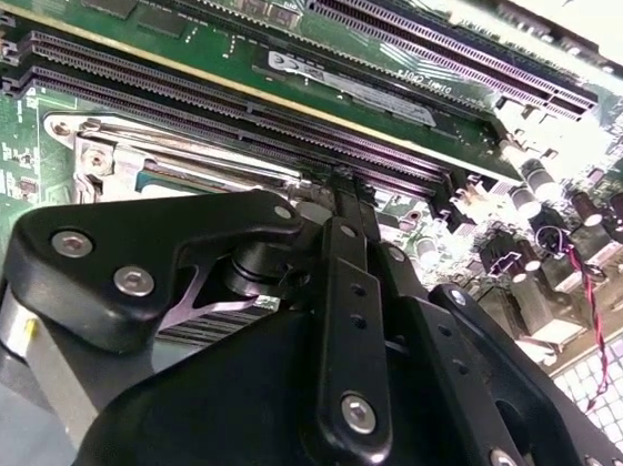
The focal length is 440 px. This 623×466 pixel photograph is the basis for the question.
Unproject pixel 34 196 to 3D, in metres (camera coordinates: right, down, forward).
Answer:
(-0.099, -0.013, 0.157)

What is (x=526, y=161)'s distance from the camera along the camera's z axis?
0.505 ft

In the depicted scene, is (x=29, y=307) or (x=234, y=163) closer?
(x=29, y=307)

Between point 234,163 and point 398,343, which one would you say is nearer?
point 398,343

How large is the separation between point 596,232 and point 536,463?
0.384ft

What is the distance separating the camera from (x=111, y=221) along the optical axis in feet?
0.265

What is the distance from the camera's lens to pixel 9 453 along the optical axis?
0.176 m

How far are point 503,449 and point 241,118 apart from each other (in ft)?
0.359

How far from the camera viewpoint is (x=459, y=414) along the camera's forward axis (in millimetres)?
70

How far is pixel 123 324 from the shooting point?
0.220 feet

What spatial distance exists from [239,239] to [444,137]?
0.201 feet

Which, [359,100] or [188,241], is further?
[359,100]

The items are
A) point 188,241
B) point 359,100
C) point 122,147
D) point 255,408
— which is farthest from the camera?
point 122,147

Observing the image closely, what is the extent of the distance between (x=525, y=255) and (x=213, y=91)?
5.29 inches

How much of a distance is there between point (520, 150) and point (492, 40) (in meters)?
0.032

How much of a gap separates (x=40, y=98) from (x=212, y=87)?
53mm

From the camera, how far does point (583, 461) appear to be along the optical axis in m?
0.076

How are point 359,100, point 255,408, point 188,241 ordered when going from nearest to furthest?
point 255,408 → point 188,241 → point 359,100

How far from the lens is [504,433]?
7.1 centimetres

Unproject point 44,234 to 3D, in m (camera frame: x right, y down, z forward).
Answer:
(-0.043, 0.000, 0.071)

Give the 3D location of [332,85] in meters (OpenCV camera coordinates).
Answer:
(0.005, -0.037, 0.109)

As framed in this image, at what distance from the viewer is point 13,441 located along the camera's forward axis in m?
0.179

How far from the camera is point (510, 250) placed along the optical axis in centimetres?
17.1
